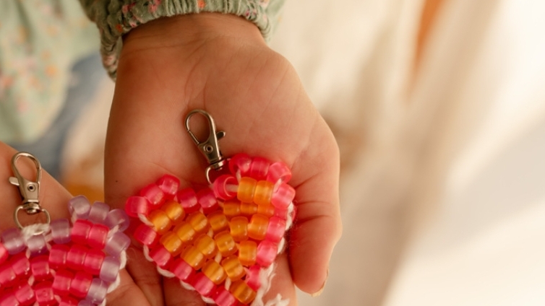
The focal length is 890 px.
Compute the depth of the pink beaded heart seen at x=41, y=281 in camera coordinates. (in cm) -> The camera is 35.5 cm from the pink beaded heart seen at x=41, y=281.
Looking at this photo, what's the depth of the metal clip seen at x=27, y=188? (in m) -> 0.349 m from the camera.
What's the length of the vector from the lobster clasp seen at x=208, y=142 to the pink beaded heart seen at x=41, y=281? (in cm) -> Approximately 8.8 cm.
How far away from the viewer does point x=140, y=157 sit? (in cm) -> 36.3 cm from the camera.
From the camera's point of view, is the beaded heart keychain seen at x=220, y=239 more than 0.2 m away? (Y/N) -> Y
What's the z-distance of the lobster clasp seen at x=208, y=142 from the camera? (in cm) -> 36.1 cm from the camera.
